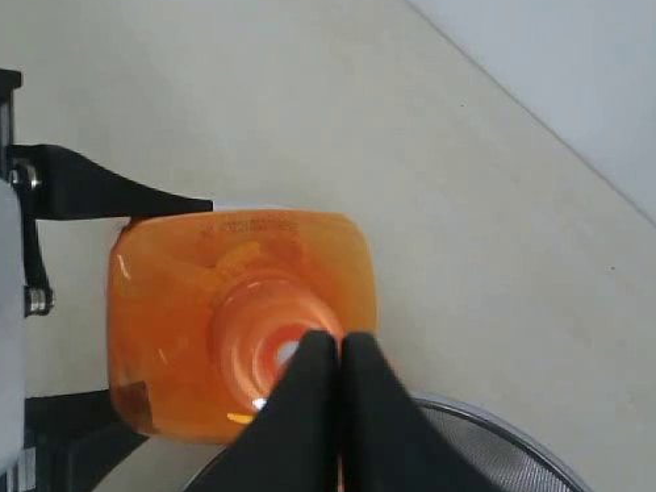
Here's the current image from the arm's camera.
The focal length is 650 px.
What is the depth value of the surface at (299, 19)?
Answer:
55.2 cm
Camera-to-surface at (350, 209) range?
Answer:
44.4 cm
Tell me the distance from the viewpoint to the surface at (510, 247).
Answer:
42.7 cm
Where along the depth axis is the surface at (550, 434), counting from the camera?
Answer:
36.3 cm
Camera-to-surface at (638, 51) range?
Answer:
38.9 cm
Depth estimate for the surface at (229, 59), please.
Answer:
52.3 cm
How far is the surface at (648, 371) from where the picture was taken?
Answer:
38.3 cm
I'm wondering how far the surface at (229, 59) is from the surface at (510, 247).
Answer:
27.0 cm
